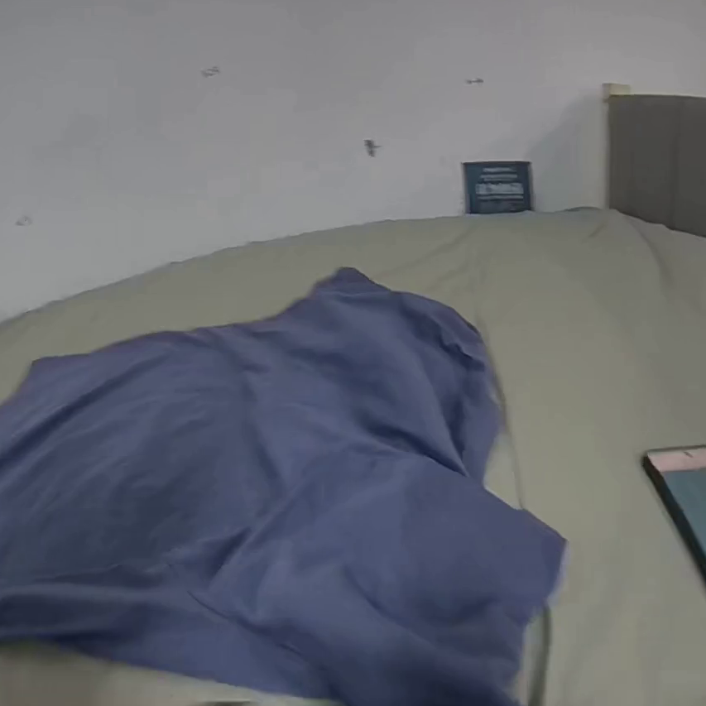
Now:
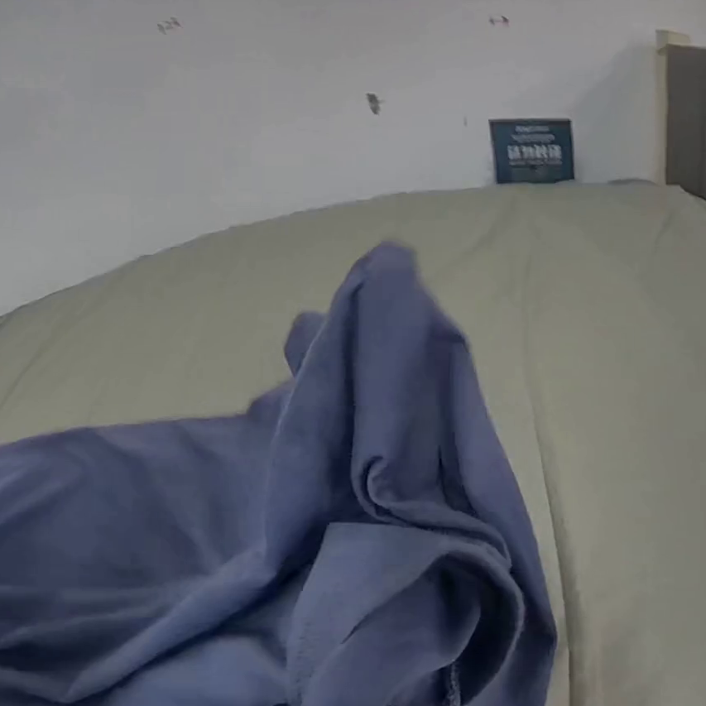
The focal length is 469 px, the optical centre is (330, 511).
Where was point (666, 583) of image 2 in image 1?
[566, 390]
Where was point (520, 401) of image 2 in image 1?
[468, 318]
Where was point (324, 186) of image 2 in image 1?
[326, 214]
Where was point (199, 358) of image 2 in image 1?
[239, 311]
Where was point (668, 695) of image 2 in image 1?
[574, 436]
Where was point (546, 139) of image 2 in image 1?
[510, 178]
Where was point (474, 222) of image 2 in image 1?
[442, 235]
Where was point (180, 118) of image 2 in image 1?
[211, 150]
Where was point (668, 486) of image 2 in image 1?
[567, 351]
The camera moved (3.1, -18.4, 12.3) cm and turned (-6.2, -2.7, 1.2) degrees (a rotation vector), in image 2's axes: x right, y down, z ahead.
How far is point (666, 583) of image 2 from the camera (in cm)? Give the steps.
Match in image 1: (566, 390)
Lens distortion: too large to triangulate
Depth ~ 21.2 cm
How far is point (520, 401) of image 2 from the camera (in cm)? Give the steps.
Match in image 1: (468, 318)
Lens distortion: too large to triangulate
Depth ~ 31.6 cm
